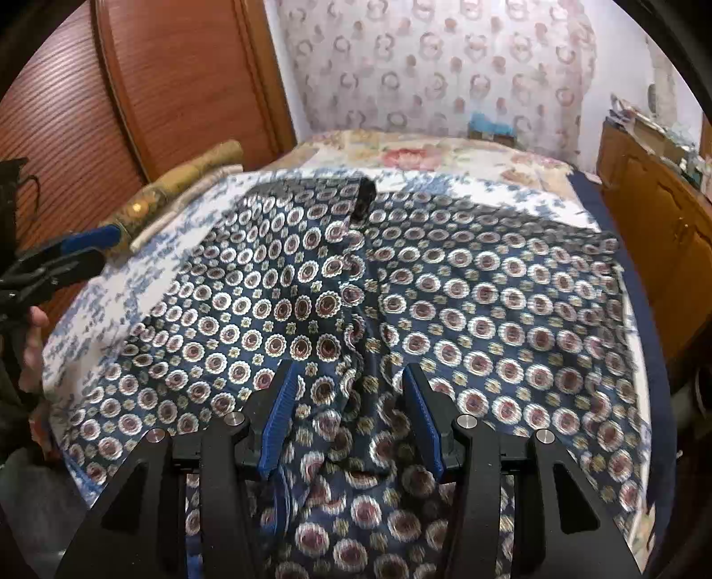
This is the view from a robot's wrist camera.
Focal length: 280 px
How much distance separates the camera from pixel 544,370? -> 0.123 m
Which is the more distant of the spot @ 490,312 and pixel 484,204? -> pixel 484,204
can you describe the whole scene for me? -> a dark blue cloth with rows of round white and reddish patterns is spread over a bed in a bedroom, with a fold running down its middle. two black grippers with blue finger pads reach in from the bottom, and another one is held by a hand at the left. there's reddish-brown wood panelling on the left, a pale patterned curtain at the back and a wooden cabinet on the right.
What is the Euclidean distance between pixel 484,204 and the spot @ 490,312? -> 0.116 m
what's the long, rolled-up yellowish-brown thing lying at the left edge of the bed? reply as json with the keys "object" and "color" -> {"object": "rolled-up fabric or bolster", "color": "yellowish-brown"}
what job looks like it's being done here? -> folding or spreading out cloth
